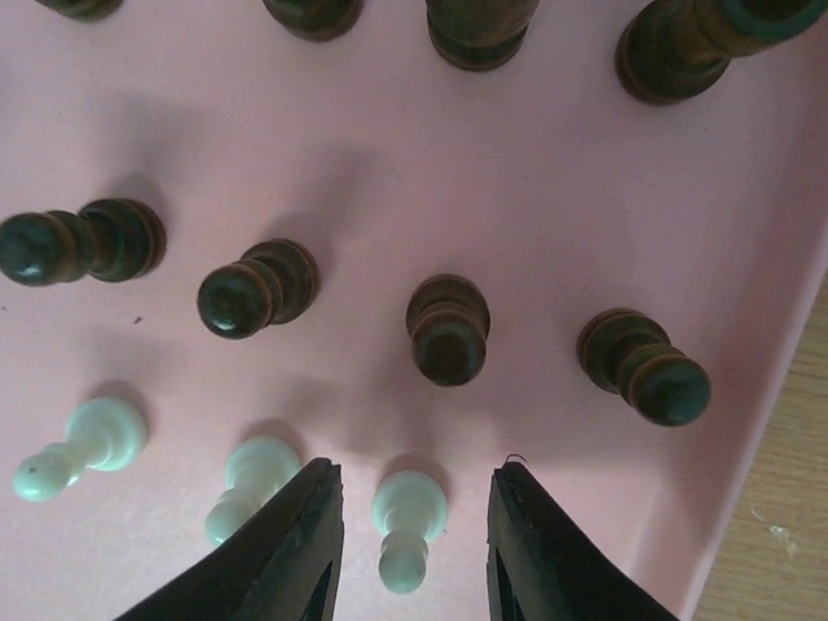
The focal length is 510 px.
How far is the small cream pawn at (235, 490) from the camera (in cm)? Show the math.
Real size ≈ 2.1 cm
Edges: (206, 519), (284, 443)
Size in pixels = √((284 − 206)² + (519 − 443)²) = 109 px
Depth = focal length × real size ÷ size in pixels = 510 × 2.1 ÷ 109 = 9.8 cm
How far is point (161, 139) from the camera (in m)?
0.10
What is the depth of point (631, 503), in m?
0.10
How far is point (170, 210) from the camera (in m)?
0.10
